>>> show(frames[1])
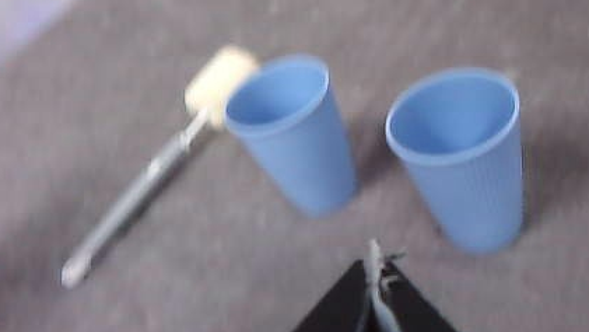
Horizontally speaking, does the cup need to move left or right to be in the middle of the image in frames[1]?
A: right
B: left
B

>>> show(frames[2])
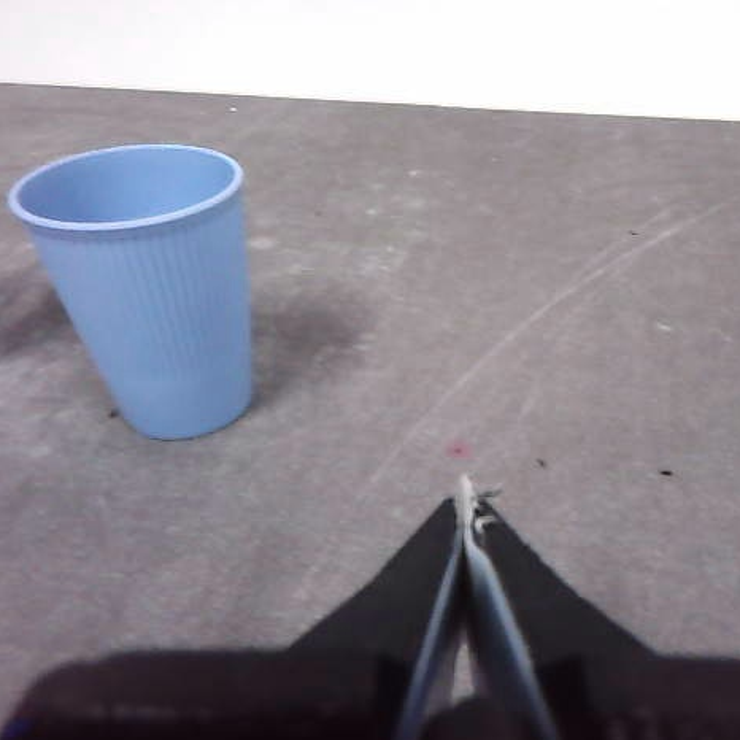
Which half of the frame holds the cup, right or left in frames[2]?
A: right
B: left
B

